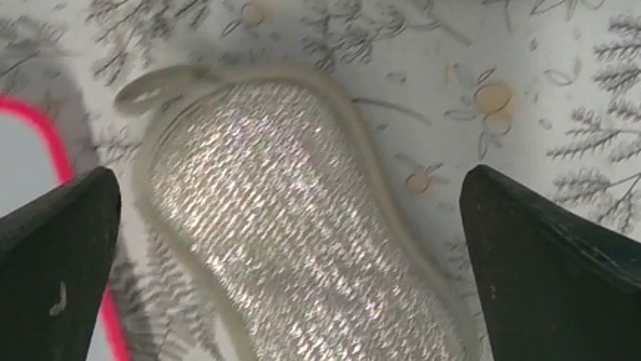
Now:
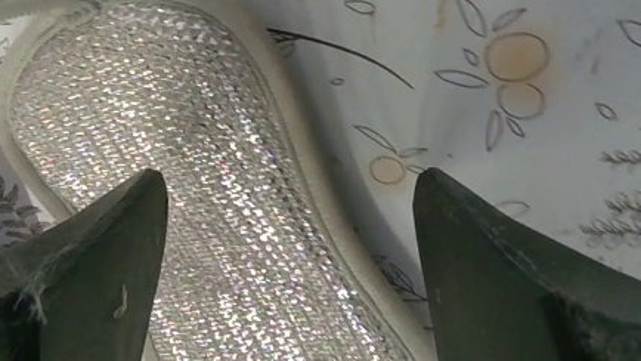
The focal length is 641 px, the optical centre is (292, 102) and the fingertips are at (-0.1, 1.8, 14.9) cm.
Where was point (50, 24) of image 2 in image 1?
[191, 103]
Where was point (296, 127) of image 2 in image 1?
[368, 156]
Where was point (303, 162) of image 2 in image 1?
[374, 180]
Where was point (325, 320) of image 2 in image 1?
[392, 303]
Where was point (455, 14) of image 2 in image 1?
[454, 76]
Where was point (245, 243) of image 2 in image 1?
[333, 251]
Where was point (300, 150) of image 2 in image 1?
[371, 171]
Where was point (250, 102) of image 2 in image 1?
[334, 143]
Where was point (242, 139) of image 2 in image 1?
[329, 170]
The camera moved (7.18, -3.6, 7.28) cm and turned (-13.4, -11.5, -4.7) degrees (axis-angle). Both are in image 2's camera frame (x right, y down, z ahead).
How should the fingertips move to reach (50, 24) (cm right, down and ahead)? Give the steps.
Same point in image 1: (191, 103)
Lens distortion: small
Without the rotation = (191, 103) rotated by (13.4, 11.5, 4.7) degrees = (326, -52)
Shift in x = 326 - 50 = 276 px
Pixels from centre = 326 - 292 = 34 px
Depth = (focal length * move right - pixels from centre * move ahead) / shift = (641 * 7.18 - 34 * 7.28) / 276 = (4602.38 - 247.52) / 276 = 4354.86 / 276 = 15.8 cm
Right of the camera = (x - centre x) * depth / focal length = (50 - 292) * 15.8 / 641 = -6.0 cm
Down from the camera = (y - centre y) * depth / focal length = (24 - 102) * 15.8 / 641 = -1.9 cm
From the fingertips = (right, down, depth) - fingertips = (-6.0, -1.9, 15.8) - (-0.1, 1.8, 14.9) = (-5.9, -3.7, 0.9) cm
If I closed now, would that point be between the fingertips? no
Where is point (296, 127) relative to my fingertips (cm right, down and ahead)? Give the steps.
Same point in image 1: (368, 156)
Lens distortion: small
Without the rotation = (368, 156) rotated by (13.4, 11.5, 4.7) degrees = (506, 16)
Shift in x = 506 - 296 = 210 px
Pixels from centre = 506 - 292 = 214 px
Depth = (focal length * move right - pixels from centre * move ahead) / shift = (641 * 7.18 - 214 * 7.28) / 210 = (4602.38 - 1557.92) / 210 = 3044.46 / 210 = 14.5 cm
Right of the camera = (x - centre x) * depth / focal length = (296 - 292) * 14.5 / 641 = 0.1 cm
Down from the camera = (y - centre y) * depth / focal length = (127 - 102) * 14.5 / 641 = 0.6 cm
From the fingertips = (right, down, depth) - fingertips = (0.1, 0.6, 14.5) - (-0.1, 1.8, 14.9) = (0.2, -1.2, -0.4) cm
If I closed now, would that point be between the fingertips? maybe
